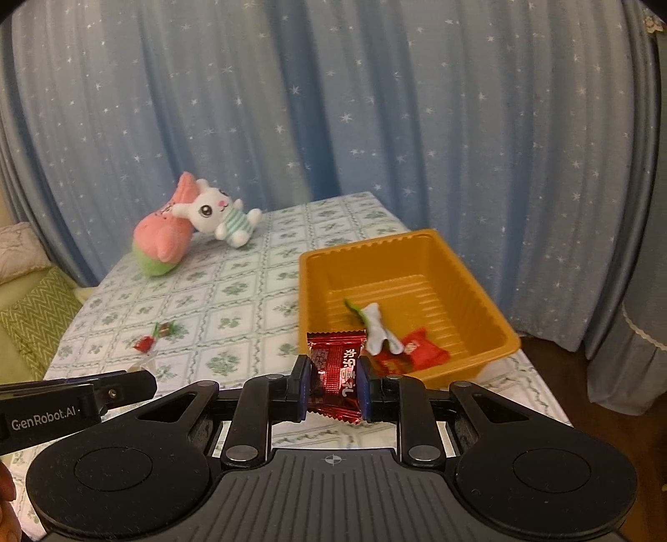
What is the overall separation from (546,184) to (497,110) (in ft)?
1.141

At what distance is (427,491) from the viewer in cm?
4.6

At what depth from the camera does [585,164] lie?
70.1cm

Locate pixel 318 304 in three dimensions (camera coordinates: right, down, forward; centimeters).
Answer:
(-1.9, 2.0, 41.4)

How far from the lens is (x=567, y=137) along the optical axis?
2.266 feet

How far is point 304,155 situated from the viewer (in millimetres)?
804

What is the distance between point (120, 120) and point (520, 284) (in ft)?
5.172

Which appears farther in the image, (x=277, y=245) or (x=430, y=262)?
(x=277, y=245)

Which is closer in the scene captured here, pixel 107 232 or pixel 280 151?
pixel 280 151

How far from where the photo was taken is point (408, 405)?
0.255 ft

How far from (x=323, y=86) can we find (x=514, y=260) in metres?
0.827

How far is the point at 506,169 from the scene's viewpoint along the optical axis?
0.722m

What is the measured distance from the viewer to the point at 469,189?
0.815 meters

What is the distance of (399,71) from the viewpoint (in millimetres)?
684

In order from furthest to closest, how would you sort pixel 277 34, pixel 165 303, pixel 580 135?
pixel 580 135
pixel 277 34
pixel 165 303

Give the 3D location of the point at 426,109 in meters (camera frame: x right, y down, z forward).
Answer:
(0.254, -0.486, 0.718)

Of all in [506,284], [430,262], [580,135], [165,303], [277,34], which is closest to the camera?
[430,262]

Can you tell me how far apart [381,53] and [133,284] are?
0.862 meters

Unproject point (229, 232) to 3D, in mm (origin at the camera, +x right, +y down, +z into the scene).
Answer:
(-221, -121, 641)

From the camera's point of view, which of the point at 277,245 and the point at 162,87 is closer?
the point at 277,245

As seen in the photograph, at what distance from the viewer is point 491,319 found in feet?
0.947

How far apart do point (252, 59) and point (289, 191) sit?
0.386 metres

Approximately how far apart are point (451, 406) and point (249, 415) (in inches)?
2.23
